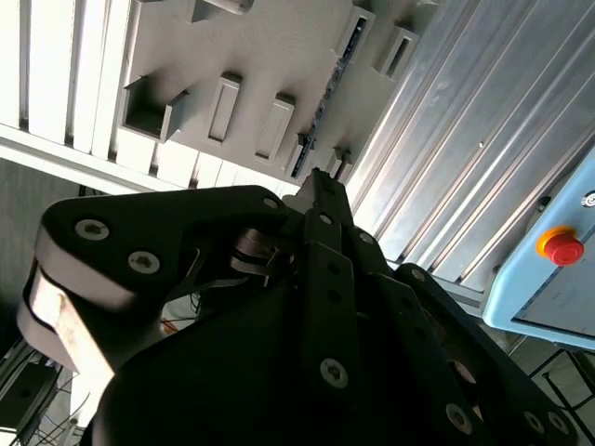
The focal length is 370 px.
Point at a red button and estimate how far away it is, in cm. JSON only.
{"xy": [562, 245], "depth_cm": 32.8}
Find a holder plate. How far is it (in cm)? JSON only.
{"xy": [271, 56], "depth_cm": 29.3}
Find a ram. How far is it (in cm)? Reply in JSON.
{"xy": [325, 103], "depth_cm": 30.5}
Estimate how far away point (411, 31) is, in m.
0.266
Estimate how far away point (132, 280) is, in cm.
7.0
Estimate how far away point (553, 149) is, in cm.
33.9
